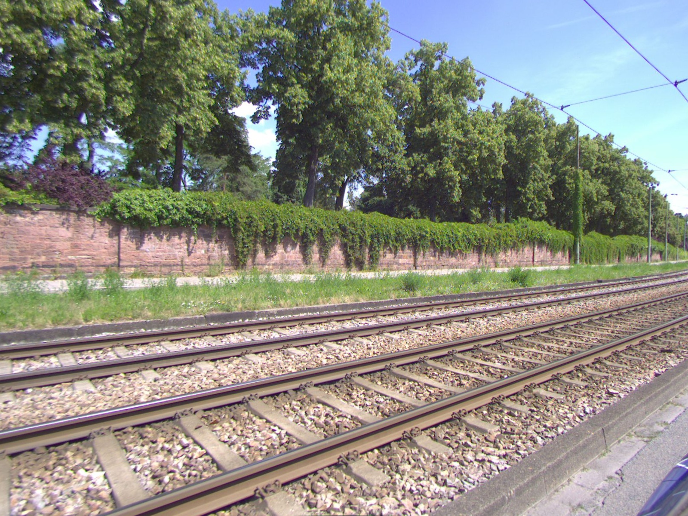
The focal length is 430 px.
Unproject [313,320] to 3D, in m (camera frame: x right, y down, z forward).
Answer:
(-0.60, 1.17, 8.37)

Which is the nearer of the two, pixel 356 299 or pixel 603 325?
pixel 603 325

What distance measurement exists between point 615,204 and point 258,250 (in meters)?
50.7

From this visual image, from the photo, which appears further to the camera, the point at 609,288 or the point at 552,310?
the point at 609,288

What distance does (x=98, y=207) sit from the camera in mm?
13267

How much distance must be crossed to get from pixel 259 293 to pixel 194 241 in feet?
21.7

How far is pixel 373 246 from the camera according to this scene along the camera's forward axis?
2136 cm

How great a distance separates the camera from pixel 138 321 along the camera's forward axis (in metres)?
7.07

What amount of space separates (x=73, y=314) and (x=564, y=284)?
679 inches

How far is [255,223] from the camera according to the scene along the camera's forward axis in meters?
16.3

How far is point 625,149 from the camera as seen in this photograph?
179ft

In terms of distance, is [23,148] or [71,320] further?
[23,148]

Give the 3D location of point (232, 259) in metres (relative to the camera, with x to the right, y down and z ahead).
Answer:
(-4.30, 0.04, 16.46)

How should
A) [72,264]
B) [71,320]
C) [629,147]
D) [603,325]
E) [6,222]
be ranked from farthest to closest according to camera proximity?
1. [629,147]
2. [72,264]
3. [6,222]
4. [603,325]
5. [71,320]

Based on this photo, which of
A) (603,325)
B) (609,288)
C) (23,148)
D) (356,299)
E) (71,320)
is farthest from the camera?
(23,148)

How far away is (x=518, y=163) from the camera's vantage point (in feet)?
124

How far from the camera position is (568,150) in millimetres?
45813

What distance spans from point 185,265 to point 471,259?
18589 mm

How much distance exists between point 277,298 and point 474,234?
2037 centimetres

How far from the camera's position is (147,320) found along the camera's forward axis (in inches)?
282

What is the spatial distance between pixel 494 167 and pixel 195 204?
877 inches

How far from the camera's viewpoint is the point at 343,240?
65.7 feet

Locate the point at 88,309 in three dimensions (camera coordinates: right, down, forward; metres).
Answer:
(-4.38, 0.85, 7.35)
